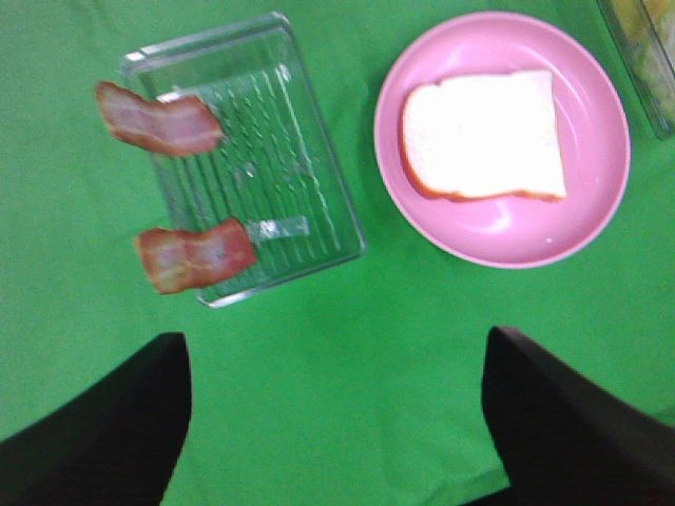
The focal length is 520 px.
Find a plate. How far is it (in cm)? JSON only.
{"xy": [509, 232], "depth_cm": 44.7}
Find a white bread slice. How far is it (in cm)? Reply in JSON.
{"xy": [479, 136], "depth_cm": 43.8}
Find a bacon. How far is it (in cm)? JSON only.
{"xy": [181, 127], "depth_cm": 44.2}
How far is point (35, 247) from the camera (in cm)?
42.8
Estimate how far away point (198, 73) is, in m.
0.432
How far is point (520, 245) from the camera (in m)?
0.441
